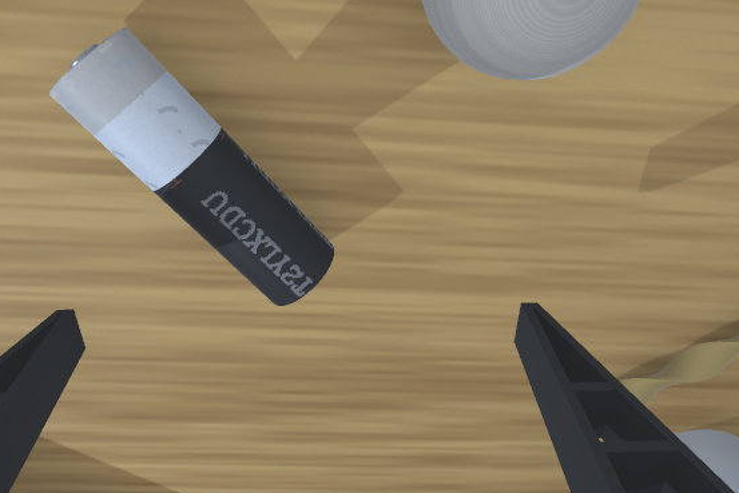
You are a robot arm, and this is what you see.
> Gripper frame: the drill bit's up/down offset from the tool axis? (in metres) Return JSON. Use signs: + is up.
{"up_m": -0.037}
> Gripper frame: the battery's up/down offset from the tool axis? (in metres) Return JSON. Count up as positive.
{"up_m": 0.035}
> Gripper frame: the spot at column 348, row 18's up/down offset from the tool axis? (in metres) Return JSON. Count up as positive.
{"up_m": 0.061}
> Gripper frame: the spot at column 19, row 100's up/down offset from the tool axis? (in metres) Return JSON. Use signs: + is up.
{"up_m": 0.043}
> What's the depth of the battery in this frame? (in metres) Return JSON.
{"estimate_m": 0.116}
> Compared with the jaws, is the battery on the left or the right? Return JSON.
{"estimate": "left"}
